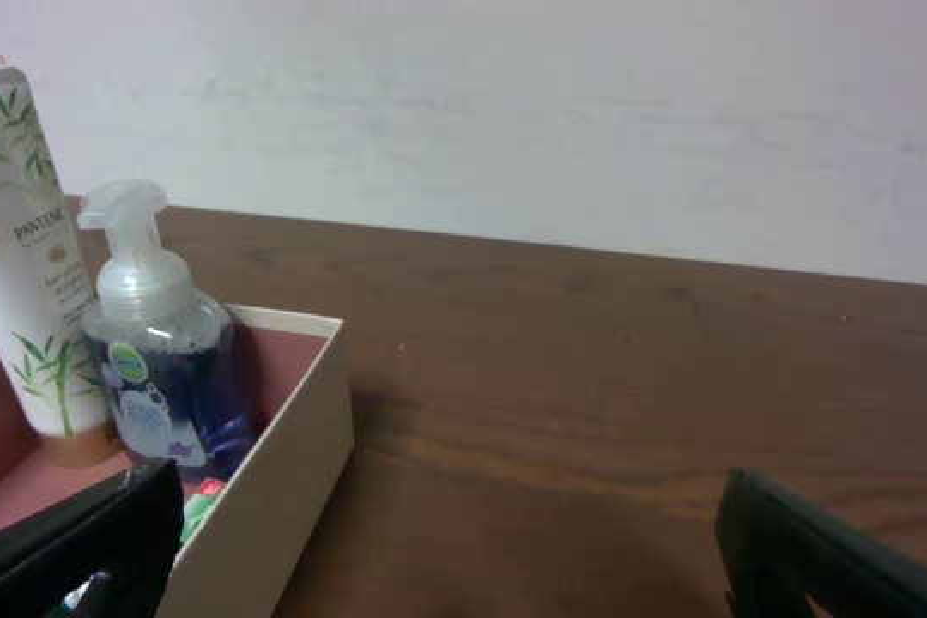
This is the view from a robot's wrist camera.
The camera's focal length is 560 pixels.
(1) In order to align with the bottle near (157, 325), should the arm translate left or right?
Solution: Left.
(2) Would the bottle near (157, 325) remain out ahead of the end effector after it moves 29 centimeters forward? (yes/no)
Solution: No.
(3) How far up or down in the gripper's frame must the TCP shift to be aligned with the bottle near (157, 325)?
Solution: Down: 4.2 centimeters.
